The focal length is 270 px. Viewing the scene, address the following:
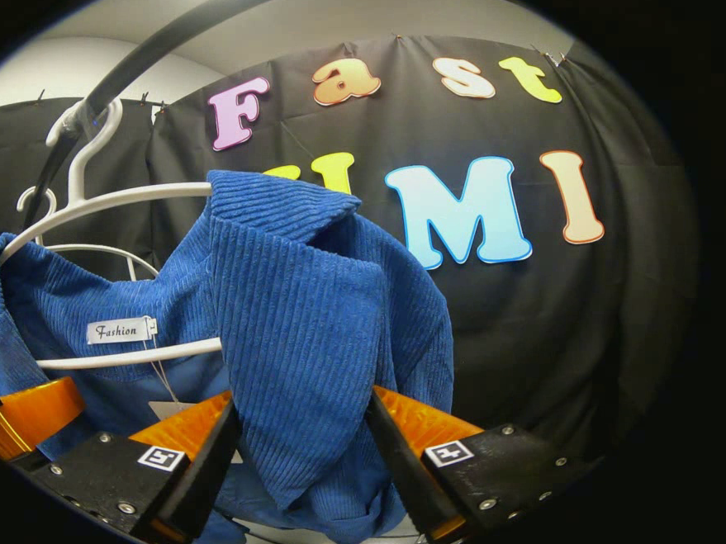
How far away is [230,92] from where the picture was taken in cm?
76.3

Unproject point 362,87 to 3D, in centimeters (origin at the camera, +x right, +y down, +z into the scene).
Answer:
(4.5, -71.7, 70.7)

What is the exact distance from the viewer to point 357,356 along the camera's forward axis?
12.4cm

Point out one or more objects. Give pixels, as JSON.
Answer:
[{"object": "shirt", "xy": [70, 294]}, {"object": "rail", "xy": [169, 34]}]

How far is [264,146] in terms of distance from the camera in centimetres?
81.2

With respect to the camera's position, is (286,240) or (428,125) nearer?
(286,240)

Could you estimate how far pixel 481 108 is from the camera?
63.6cm

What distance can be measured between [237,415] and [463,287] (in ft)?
2.34

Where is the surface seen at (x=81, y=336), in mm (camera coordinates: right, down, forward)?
(-176, 50, 91)

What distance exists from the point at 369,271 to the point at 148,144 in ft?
4.41

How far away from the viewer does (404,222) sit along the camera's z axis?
0.76 meters

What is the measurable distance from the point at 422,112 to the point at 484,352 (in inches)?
33.71

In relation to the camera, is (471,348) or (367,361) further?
(471,348)

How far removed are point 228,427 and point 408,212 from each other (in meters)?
0.73

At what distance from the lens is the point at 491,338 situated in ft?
2.39

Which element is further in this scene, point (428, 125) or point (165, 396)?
point (428, 125)

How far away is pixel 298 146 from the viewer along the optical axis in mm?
795

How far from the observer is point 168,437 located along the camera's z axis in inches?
2.63
